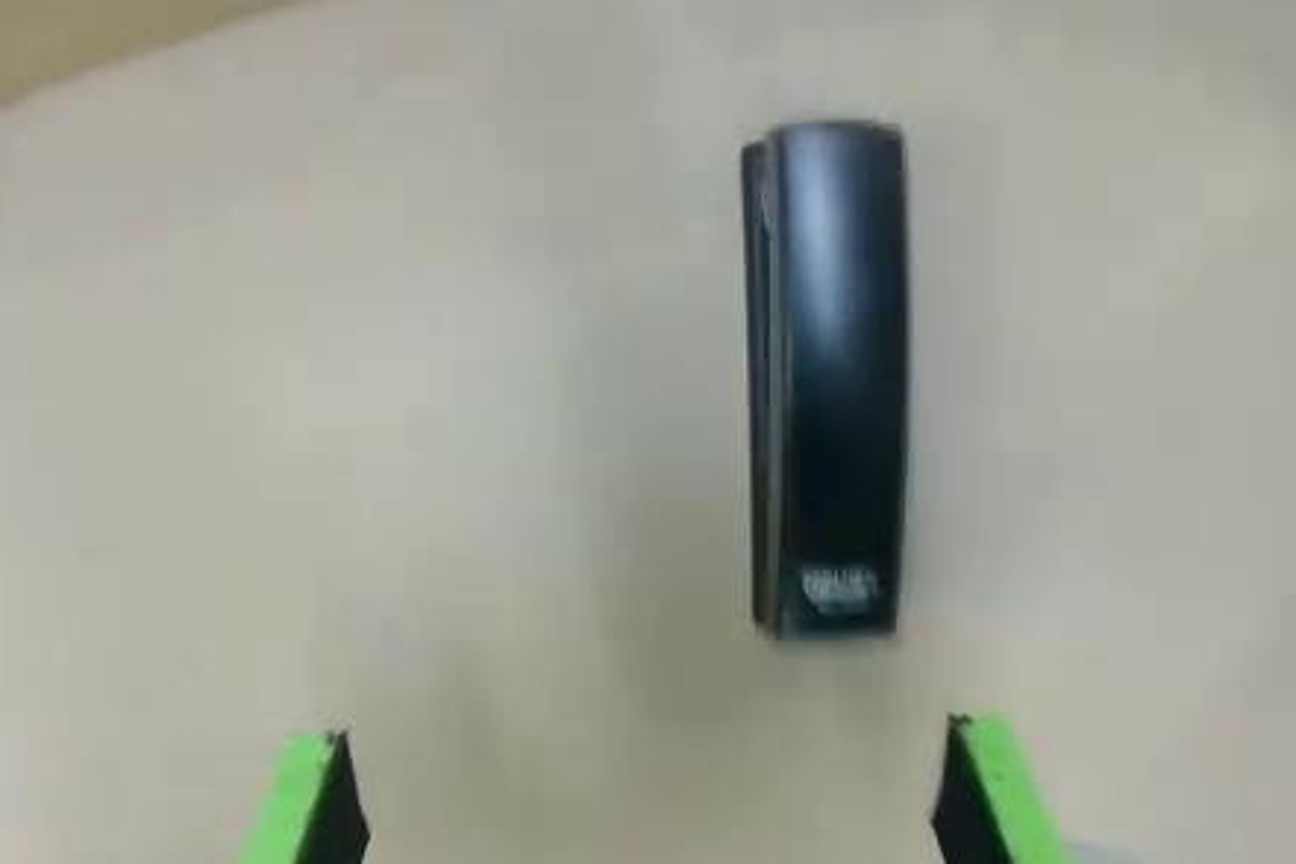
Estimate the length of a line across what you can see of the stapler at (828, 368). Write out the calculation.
Real span ≈ 11.0 cm
Edges: (822, 121), (835, 638)
Span in the image = sqrt((835 - 822)^2 + (638 - 121)^2) = 517 px
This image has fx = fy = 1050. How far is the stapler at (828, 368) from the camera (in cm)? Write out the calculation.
Depth = focal length * real span / span in the image = 1050 * 11.0 / 517 = 22.3 cm
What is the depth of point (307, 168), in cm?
26.3
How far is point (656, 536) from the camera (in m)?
0.259
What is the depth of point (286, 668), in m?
0.265
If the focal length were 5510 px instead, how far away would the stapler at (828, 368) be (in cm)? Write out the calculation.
Depth = focal length * real span / span in the image = 5510 * 11.0 / 517 = 117.2 cm
